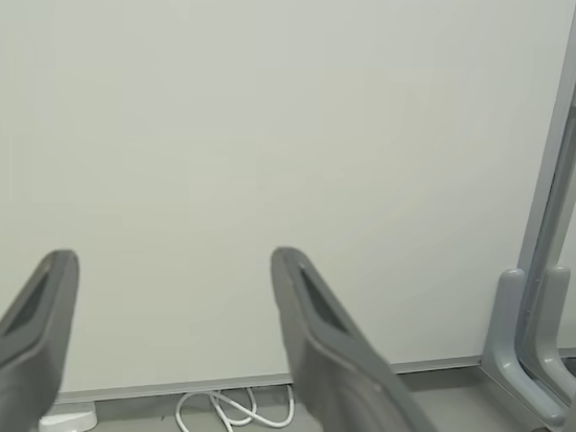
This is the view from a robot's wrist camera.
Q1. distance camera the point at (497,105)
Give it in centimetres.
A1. I'd estimate 76.2 centimetres.

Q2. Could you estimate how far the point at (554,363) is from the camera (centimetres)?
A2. Its depth is about 92.3 centimetres.

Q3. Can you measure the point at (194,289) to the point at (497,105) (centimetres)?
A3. 48.9 centimetres

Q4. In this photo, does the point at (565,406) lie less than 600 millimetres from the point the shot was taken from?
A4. No

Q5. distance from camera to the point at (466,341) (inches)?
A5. Roughly 35.6 inches.

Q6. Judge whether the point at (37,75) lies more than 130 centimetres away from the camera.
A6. No

